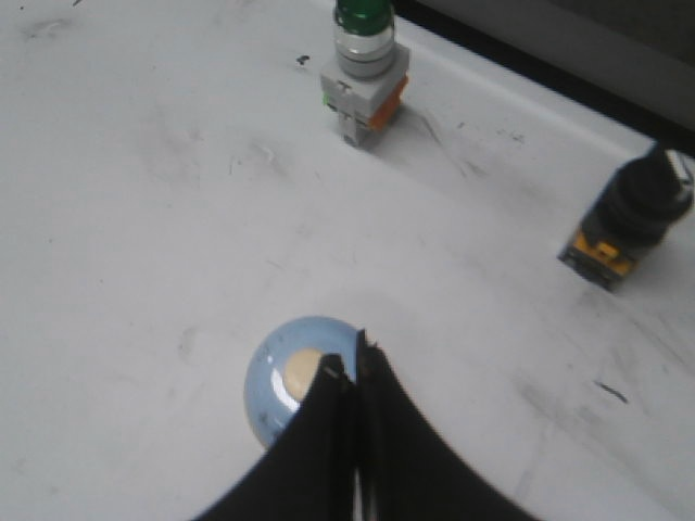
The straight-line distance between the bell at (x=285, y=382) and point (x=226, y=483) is 6 cm.
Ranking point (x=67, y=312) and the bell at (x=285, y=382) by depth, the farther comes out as point (x=67, y=312).
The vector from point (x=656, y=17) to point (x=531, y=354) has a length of 15 cm.
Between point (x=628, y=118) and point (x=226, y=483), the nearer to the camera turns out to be point (x=226, y=483).
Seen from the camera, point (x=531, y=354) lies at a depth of 24 cm.
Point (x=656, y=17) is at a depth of 23 cm.
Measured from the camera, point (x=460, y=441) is 23 cm away.
